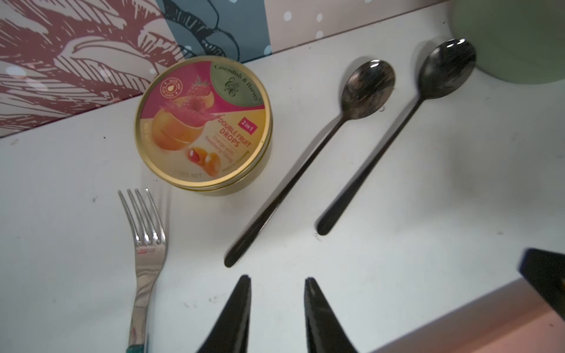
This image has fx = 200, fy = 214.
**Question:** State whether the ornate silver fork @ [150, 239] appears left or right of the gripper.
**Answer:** left

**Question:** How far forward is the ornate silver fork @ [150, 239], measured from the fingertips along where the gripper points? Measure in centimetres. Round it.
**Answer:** 6 centimetres

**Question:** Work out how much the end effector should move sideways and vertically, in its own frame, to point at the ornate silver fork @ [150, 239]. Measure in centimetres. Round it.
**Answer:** left by 10 centimetres, down by 3 centimetres

